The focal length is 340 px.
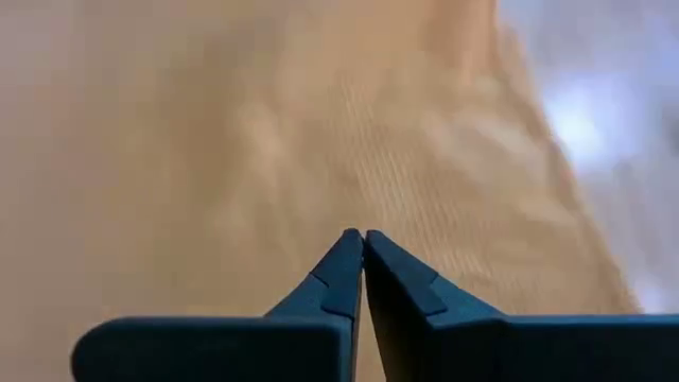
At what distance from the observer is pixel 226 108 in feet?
0.666

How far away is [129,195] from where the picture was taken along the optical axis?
175 millimetres

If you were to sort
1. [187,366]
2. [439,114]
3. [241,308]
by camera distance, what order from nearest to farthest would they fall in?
[187,366]
[241,308]
[439,114]

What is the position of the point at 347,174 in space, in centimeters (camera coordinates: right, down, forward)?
(0.5, -1.0, 19.8)

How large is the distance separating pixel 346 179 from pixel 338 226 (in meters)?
0.028

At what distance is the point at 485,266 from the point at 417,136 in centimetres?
8.6

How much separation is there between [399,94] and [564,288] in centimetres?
15.0

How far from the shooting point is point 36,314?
14.8 centimetres

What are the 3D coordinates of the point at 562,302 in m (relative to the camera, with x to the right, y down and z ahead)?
(0.122, 0.060, 0.186)

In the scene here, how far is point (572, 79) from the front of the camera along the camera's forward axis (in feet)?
0.847

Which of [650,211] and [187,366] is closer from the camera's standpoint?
[187,366]

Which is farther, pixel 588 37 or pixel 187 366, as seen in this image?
pixel 588 37

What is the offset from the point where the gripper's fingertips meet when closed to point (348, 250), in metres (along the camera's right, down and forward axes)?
(-0.008, -0.004, -0.022)

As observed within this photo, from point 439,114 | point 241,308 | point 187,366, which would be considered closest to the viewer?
point 187,366

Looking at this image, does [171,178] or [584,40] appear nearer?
[171,178]

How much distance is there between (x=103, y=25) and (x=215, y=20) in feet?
0.223

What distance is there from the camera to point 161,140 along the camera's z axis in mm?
189

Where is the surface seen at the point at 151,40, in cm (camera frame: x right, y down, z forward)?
(-11.8, -9.5, 21.5)

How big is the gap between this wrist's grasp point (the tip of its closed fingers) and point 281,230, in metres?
0.081

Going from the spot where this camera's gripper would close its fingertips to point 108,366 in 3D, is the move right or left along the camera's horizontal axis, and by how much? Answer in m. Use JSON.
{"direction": "left", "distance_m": 0.034}

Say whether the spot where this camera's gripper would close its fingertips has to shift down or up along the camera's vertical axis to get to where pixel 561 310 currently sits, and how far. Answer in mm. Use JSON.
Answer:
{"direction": "down", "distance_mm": 45}

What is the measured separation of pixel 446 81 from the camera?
0.237m

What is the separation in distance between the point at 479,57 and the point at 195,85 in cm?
19.8

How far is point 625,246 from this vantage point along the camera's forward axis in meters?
0.206

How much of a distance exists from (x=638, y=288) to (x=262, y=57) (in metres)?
0.265

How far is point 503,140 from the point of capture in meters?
0.224

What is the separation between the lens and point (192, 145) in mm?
190
